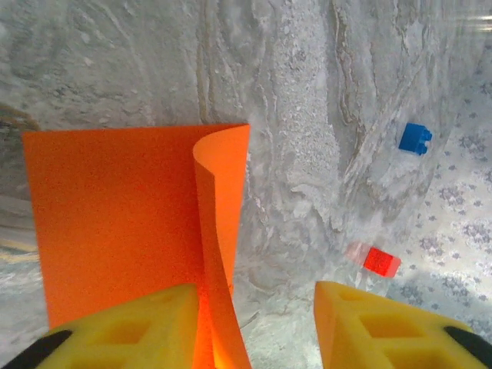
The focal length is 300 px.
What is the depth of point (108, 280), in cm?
11.6
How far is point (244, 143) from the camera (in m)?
0.16
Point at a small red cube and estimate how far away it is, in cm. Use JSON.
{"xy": [374, 260], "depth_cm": 39.7}
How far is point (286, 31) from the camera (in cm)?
15.6
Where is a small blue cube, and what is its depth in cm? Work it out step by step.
Position in the image: (415, 138)
Endpoints: (411, 152), (421, 124)
Apparent span = sqrt((421 - 411)**2 + (152 - 124)**2) = 30 px
True span ~ 3.3 cm
Depth = focal length * true span / apparent span = 300 * 3.3 / 30 = 33.0 cm
